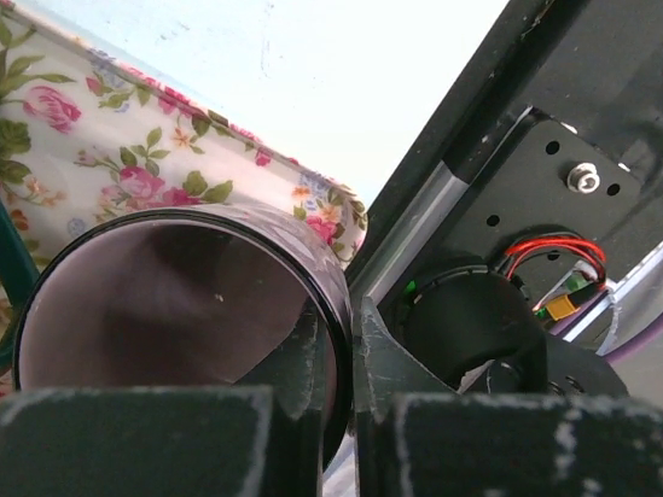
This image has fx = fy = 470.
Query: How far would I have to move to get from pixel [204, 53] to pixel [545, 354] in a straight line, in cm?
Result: 16.3 cm
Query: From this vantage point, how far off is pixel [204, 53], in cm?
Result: 17.9 cm
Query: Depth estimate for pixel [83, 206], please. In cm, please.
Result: 20.5 cm
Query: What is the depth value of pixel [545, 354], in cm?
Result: 15.3 cm
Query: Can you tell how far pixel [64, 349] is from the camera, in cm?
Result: 13.3 cm
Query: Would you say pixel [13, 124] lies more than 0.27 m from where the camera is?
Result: no
